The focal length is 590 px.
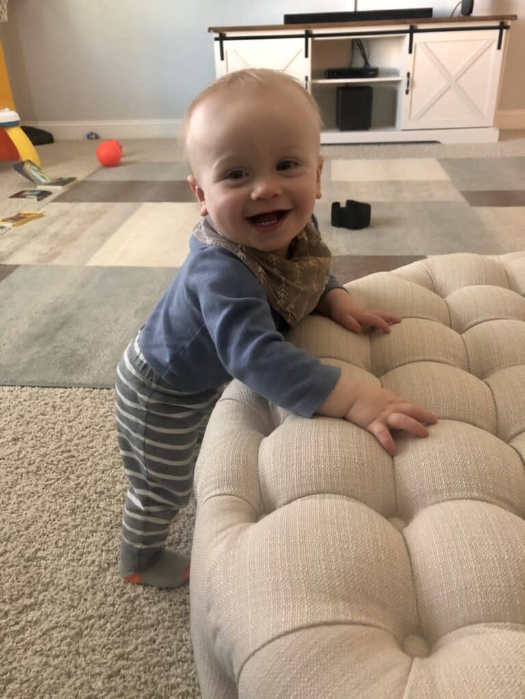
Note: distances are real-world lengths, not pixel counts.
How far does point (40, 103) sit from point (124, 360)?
3.32m

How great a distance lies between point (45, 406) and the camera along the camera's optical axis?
3.95 ft

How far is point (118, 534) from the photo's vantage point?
92 centimetres

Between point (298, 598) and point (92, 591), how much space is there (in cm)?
51

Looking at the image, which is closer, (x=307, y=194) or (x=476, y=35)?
(x=307, y=194)

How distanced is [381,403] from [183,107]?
128 inches

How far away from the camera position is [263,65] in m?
3.00

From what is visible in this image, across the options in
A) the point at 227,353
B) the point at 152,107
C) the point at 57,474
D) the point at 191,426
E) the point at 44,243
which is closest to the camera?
the point at 227,353

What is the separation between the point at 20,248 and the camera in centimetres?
198

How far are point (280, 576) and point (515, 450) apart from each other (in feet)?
0.93

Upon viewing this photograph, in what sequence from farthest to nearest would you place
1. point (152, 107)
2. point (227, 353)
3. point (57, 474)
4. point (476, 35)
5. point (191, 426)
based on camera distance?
1. point (152, 107)
2. point (476, 35)
3. point (57, 474)
4. point (191, 426)
5. point (227, 353)

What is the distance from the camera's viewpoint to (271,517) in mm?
515

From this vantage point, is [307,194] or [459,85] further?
[459,85]

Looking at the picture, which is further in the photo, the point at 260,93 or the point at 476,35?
the point at 476,35

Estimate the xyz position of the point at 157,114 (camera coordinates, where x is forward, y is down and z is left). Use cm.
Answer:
(347, -139, 62)

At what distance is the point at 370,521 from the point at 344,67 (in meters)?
3.27

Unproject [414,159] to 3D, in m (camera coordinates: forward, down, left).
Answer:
(2.79, -0.90, -0.72)

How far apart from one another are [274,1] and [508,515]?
3.30 m

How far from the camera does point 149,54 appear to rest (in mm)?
3316

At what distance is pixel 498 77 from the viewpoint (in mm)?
2943

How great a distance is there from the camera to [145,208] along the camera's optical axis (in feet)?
7.50

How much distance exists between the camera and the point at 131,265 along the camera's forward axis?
1818mm

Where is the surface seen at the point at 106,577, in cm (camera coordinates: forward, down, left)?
(86, 33, 23)
